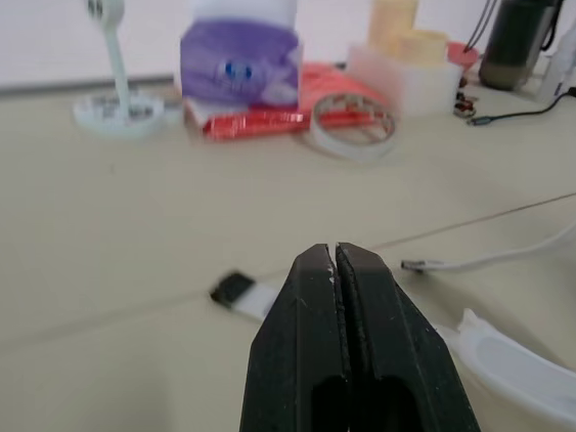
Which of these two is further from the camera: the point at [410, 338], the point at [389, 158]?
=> The point at [389, 158]
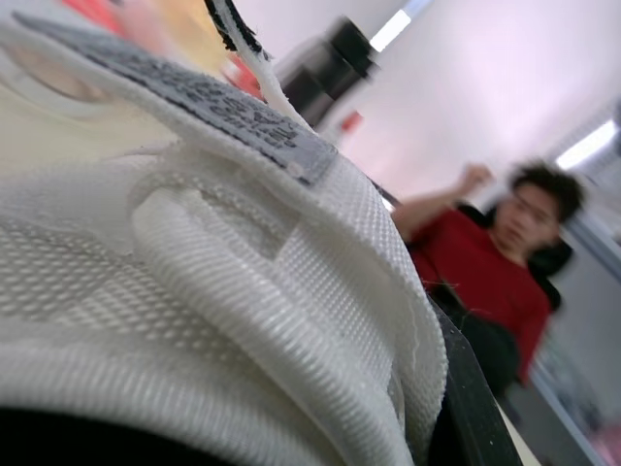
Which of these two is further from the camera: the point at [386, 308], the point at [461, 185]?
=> The point at [461, 185]
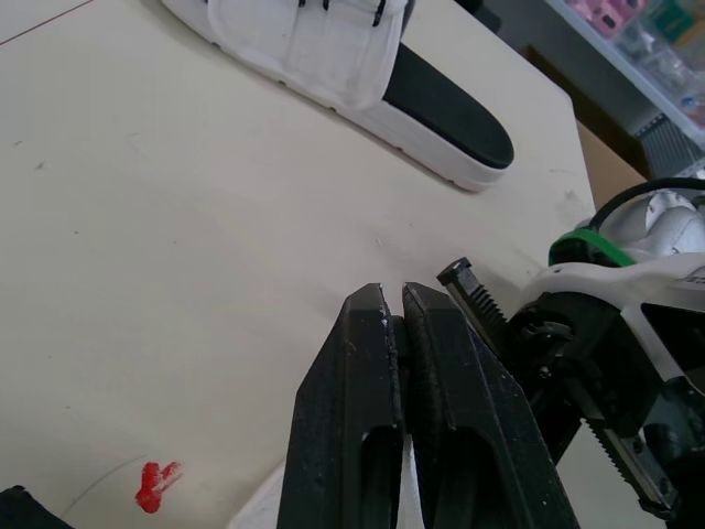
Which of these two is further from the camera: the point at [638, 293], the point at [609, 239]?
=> The point at [609, 239]
